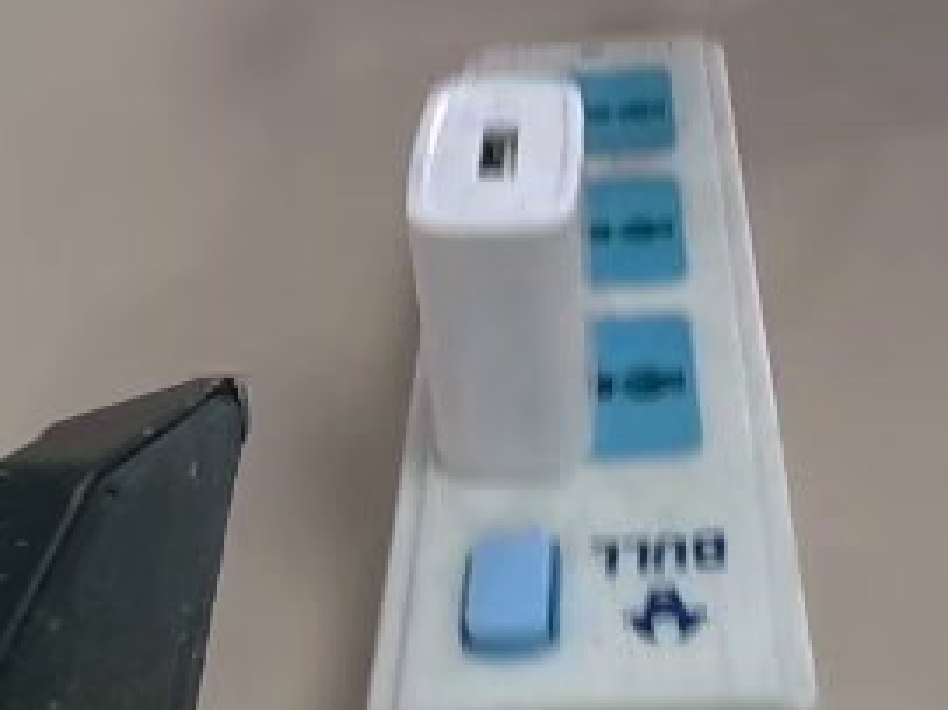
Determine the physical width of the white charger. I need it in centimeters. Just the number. 2.3
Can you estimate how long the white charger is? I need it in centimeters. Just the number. 6.0
